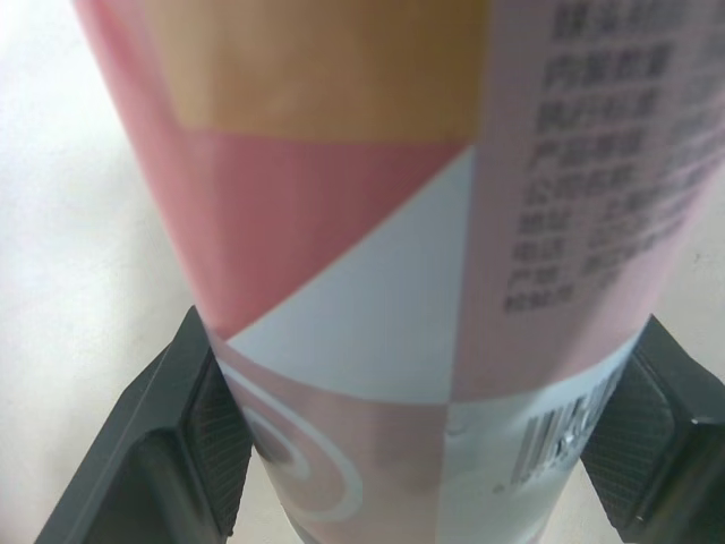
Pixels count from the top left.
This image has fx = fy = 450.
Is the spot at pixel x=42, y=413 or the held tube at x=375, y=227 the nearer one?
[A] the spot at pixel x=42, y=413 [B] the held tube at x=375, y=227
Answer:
B
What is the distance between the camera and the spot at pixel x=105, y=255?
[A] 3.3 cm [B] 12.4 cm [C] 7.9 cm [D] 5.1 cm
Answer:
B
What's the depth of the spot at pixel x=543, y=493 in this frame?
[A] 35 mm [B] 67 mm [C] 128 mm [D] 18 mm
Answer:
B
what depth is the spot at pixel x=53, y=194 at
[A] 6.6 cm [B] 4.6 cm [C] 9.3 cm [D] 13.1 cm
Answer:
D
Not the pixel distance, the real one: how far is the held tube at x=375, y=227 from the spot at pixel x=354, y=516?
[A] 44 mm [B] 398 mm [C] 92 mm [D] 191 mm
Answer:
A
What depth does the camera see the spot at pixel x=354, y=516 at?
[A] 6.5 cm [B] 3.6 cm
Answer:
A
